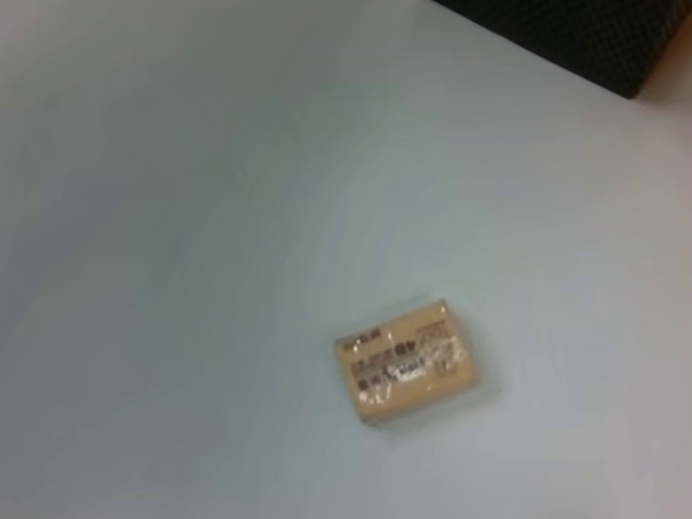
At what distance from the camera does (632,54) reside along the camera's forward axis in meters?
0.222

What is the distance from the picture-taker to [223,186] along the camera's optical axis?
251mm

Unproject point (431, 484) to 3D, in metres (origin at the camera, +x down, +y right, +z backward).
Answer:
(0.057, 0.022, -0.219)

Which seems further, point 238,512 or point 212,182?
point 212,182

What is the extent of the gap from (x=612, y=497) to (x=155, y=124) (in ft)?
0.543

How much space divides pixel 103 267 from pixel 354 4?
0.109 meters

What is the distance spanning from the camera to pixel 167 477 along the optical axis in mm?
229

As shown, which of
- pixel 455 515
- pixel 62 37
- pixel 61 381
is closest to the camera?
pixel 455 515

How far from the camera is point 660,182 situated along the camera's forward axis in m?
0.233

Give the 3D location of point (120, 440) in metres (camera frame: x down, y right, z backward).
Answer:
(0.050, -0.062, -0.234)

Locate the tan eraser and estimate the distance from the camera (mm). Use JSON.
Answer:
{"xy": [408, 361], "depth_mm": 216}

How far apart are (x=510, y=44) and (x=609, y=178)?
0.162ft

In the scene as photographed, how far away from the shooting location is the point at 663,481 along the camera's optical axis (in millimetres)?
211

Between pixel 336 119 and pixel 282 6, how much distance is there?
4.3cm

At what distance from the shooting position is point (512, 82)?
0.811ft

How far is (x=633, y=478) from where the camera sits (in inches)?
8.36

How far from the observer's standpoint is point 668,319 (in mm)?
222

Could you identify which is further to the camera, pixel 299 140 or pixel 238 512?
pixel 299 140
